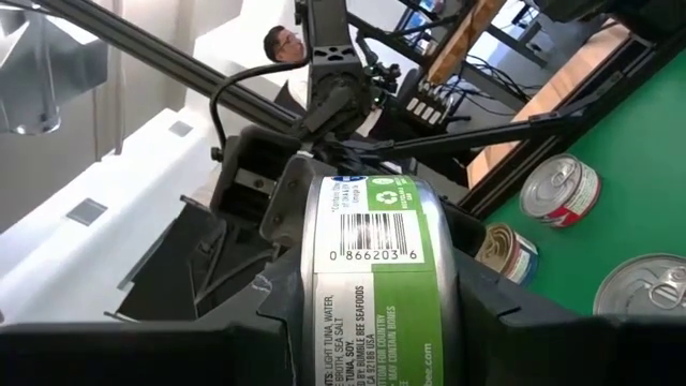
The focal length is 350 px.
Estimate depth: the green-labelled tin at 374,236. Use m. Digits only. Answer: 0.079
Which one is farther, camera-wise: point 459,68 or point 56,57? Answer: point 56,57
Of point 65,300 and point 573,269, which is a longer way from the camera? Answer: point 65,300
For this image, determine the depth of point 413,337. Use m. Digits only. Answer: 0.069
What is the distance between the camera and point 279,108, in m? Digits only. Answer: 0.538
